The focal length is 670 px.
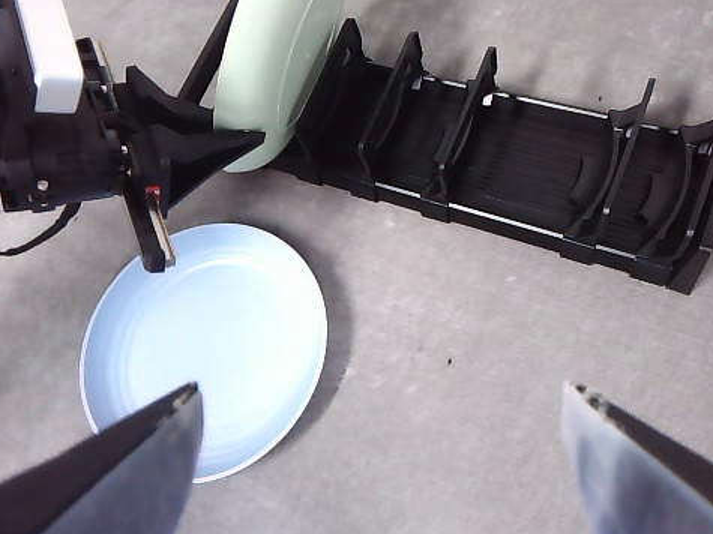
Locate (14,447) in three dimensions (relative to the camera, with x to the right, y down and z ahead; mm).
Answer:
(-271, 144, 557)

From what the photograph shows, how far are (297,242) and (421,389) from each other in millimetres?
160

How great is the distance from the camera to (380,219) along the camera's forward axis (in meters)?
0.543

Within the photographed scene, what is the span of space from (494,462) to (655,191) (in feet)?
0.733

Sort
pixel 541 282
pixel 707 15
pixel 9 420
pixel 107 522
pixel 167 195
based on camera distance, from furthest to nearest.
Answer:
pixel 9 420
pixel 707 15
pixel 541 282
pixel 167 195
pixel 107 522

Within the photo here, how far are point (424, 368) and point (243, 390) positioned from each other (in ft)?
0.456

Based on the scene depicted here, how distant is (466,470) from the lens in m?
0.458

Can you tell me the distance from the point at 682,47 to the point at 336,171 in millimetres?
289

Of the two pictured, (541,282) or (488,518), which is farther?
(541,282)

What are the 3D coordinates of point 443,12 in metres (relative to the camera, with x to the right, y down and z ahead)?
(0.077, -0.225, 0.596)

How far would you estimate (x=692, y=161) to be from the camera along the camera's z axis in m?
0.456

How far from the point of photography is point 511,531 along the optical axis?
1.434ft

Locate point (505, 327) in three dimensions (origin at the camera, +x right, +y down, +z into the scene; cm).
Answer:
(10.8, 4.4, 48.5)

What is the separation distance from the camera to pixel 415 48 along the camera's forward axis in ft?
1.724

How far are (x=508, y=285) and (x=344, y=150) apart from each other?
170 mm

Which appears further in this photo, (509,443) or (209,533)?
(209,533)

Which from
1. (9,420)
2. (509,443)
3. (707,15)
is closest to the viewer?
(509,443)

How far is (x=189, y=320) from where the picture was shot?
551 millimetres

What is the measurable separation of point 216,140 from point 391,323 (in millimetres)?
184

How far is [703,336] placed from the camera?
17.56 inches

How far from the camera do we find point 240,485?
0.497 meters

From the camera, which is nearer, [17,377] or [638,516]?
[638,516]

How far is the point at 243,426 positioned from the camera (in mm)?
510
